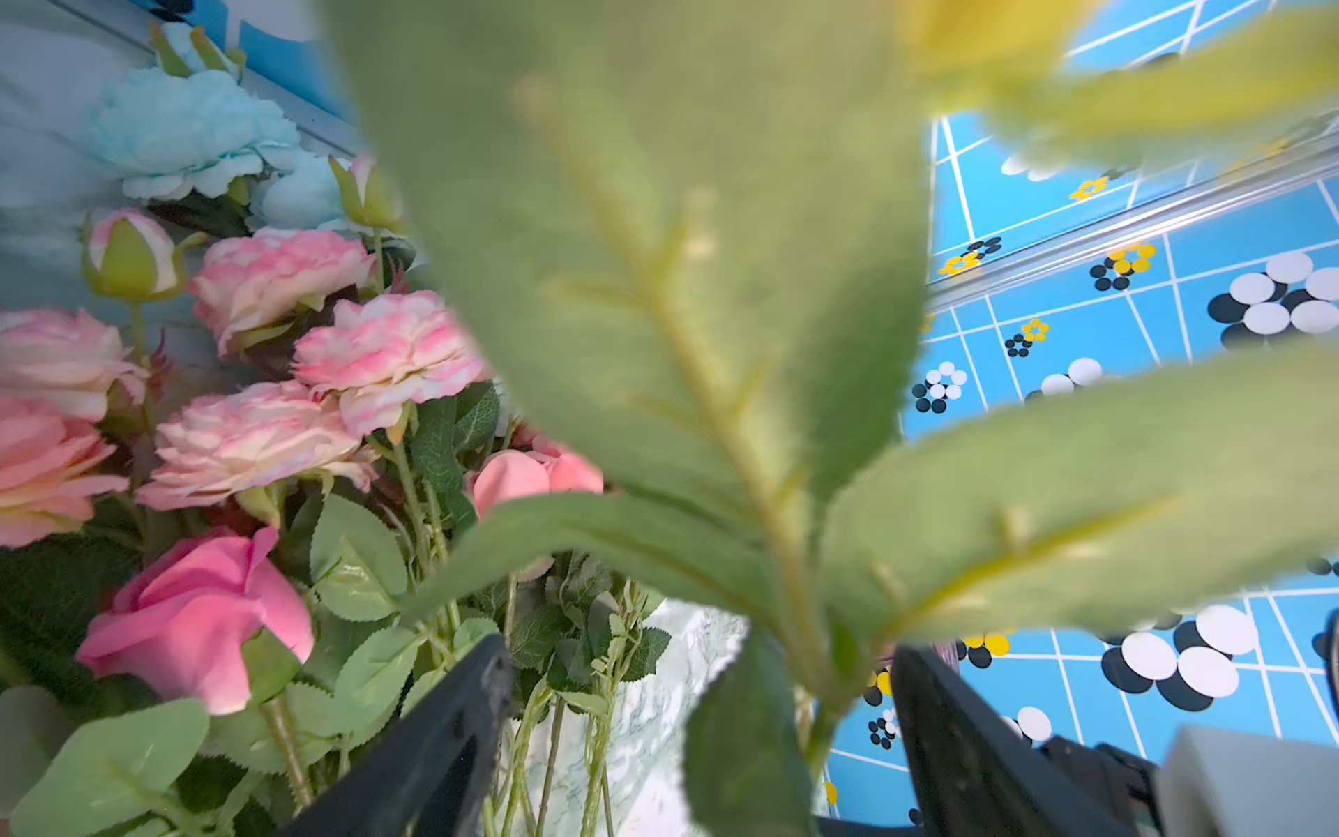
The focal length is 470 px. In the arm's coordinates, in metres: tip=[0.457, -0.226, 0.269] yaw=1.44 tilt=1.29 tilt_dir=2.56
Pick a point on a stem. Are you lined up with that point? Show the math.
Stem: at (276, 713)
Where the gripper would land if lowered vertically: (692, 658)
Offset right in the picture ≈ -0.002 m
Offset up in the picture ≈ -0.008 m
Picture right, in the arm's axes = (cos(yaw), sin(yaw)) = (cos(1.44), sin(1.44)) = (0.130, 0.991)
Picture up, in the arm's axes = (-sin(yaw), cos(yaw)) = (-0.991, 0.130)
Move = offset right × picture right + offset up × picture up = -0.002 × (0.130, 0.991) + (-0.008) × (-0.991, 0.130) = (0.008, -0.003) m
Target = tip + move = (0.457, -0.226) + (0.008, -0.003) = (0.465, -0.229) m
Length of the move = √(0.008² + (-0.003)²) = 0.009 m
Lined up (within 0.02 m)? 0.009 < 0.02, so yes
